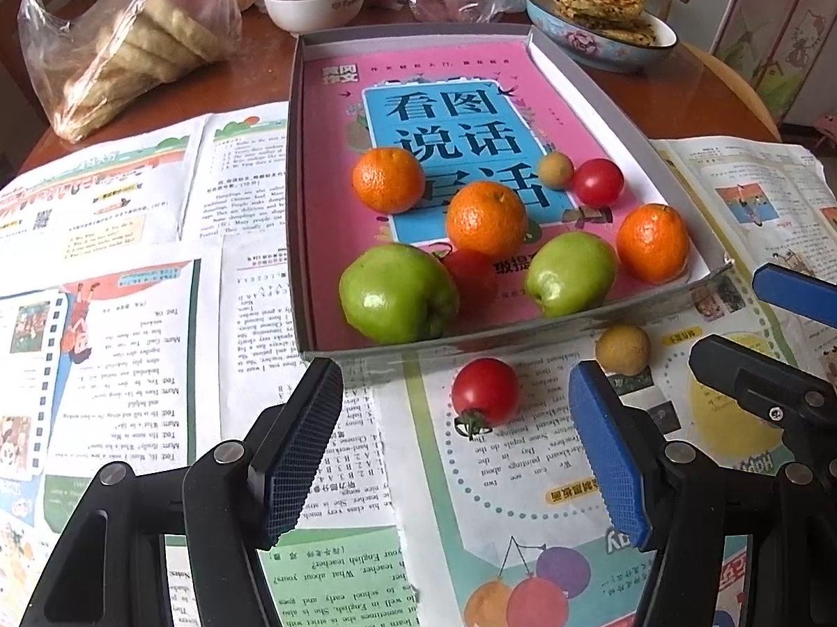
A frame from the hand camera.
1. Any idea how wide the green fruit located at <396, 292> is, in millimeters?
Something like 45 millimeters.
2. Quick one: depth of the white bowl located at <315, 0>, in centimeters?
It's 34.6 centimeters away.
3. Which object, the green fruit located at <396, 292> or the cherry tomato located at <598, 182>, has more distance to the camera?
The cherry tomato, I'd say.
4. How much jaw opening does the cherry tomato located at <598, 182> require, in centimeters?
Approximately 3.0 centimeters.
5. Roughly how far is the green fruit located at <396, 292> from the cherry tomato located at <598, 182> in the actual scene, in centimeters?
roughly 14.8 centimeters
